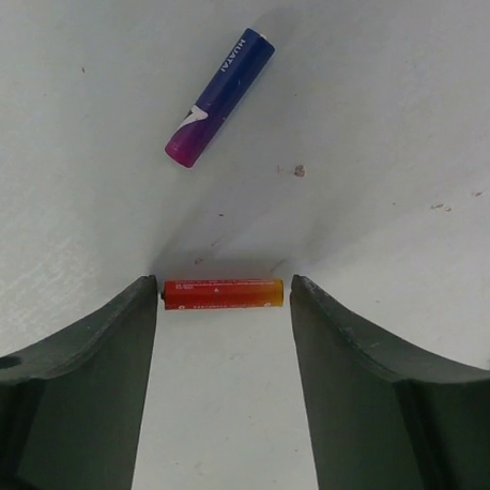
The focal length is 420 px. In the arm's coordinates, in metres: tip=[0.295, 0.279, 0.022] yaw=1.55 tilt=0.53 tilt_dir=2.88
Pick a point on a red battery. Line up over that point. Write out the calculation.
Red battery: pixel (211, 294)
Spot straight below the gripper: (222, 281)
Error right in the picture ≈ -0.005 m
Error up in the picture ≈ -0.004 m
Picture right, in the arm's axes = (cos(yaw), sin(yaw)) = (cos(1.55), sin(1.55)) = (0.021, 1.000)
Picture up, in the arm's axes = (-sin(yaw), cos(yaw)) = (-1.000, 0.021)
Move = error right * picture right + error up * picture up = -0.005 * (0.021, 1.000) + (-0.004) * (-1.000, 0.021) = (0.004, -0.005) m
Goal = tip + move = (0.295, 0.279) + (0.004, -0.005) = (0.299, 0.274) m
Distance to move = sqrt(0.004^2 + (-0.005)^2) = 0.006 m
Lined up before moving (within 0.02 m)? 0.006 < 0.02, so yes
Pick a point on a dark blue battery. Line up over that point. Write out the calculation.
Dark blue battery: pixel (250, 54)
Spot straight below the gripper: (222, 281)
Error right in the picture ≈ 0.007 m
Error up in the picture ≈ 0.075 m
Picture right, in the arm's axes = (cos(yaw), sin(yaw)) = (cos(1.55), sin(1.55)) = (0.021, 1.000)
Picture up, in the arm's axes = (-sin(yaw), cos(yaw)) = (-1.000, 0.021)
Move = error right * picture right + error up * picture up = 0.007 * (0.021, 1.000) + 0.075 * (-1.000, 0.021) = (-0.075, 0.009) m
Goal = tip + move = (0.295, 0.279) + (-0.075, 0.009) = (0.220, 0.288) m
Distance to move = sqrt((-0.075)^2 + 0.009^2) = 0.076 m
Lined up before moving (within 0.02 m)? 0.076 >= 0.02, so no
